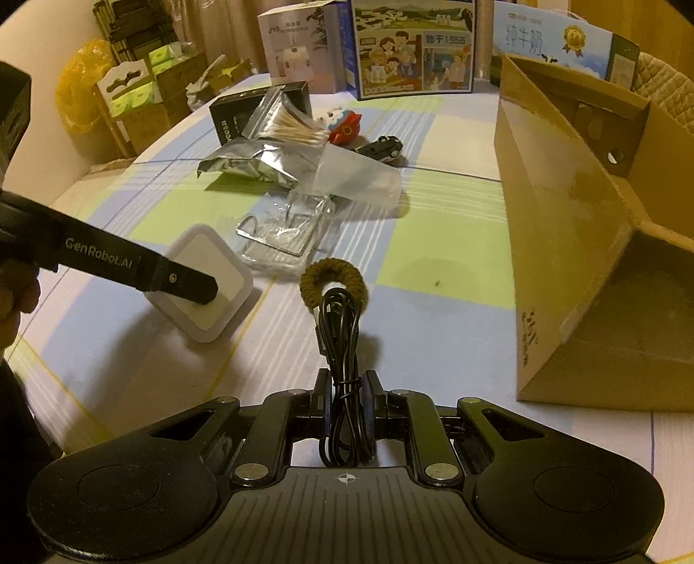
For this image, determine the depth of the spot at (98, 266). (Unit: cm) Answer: approximately 10.3 cm
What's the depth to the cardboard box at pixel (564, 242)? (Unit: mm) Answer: approximately 123 mm
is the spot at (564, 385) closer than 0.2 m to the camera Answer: yes
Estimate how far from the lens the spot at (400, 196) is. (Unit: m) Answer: approximately 0.273 m
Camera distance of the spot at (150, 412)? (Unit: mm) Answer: approximately 182 mm
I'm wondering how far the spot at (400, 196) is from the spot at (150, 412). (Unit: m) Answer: approximately 0.262 m
